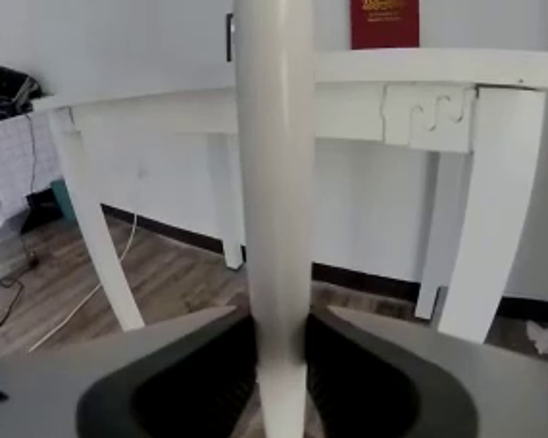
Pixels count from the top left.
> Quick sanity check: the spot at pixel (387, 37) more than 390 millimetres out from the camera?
yep
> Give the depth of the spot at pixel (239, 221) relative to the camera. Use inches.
Roughly 43.3 inches from the viewpoint.
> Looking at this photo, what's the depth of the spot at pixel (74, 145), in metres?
About 0.514 metres.
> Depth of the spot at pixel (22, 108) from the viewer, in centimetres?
It's 130.9 centimetres away.
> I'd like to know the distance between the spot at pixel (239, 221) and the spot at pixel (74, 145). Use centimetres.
Estimated: 66.4 centimetres.
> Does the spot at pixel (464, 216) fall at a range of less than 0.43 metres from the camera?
yep
